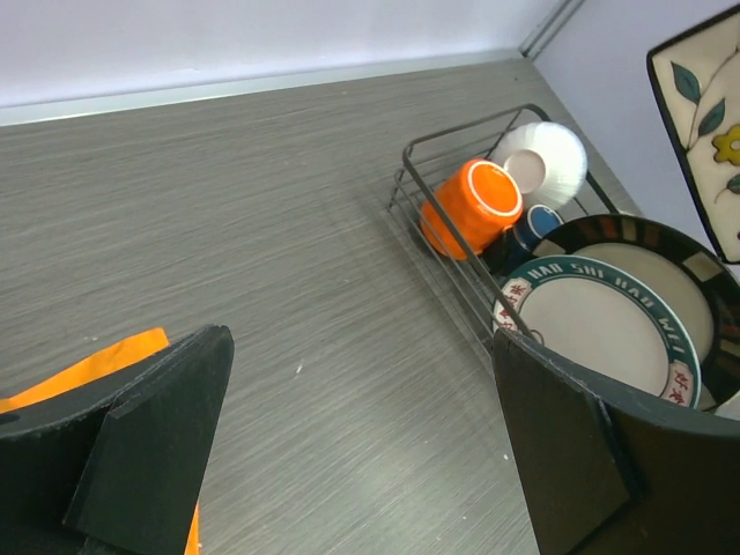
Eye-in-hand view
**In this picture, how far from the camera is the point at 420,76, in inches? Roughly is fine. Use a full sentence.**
The estimated depth of the point at 420,76 from the camera is 27 inches.

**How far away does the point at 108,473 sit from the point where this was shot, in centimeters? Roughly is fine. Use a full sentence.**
From the lens, the point at 108,473 is about 8 centimeters away.

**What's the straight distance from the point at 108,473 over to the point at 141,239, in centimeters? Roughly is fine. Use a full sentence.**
From the point at 108,473 to the point at 141,239 it is 39 centimeters.

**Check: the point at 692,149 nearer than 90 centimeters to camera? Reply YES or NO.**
YES.

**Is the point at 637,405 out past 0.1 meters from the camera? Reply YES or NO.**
NO.

